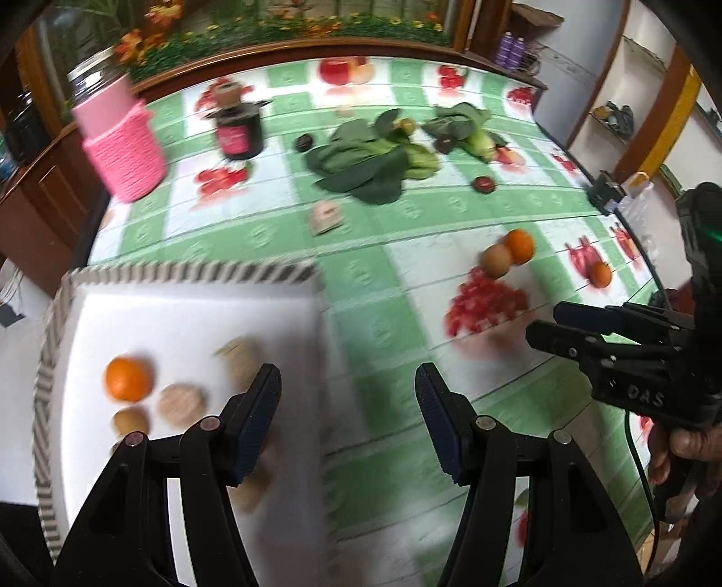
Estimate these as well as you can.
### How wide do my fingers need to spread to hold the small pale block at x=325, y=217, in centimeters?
2.6 cm

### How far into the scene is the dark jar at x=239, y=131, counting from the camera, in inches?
9.5 in

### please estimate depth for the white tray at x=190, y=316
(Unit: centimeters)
18.0 cm

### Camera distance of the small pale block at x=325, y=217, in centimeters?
20.7 cm

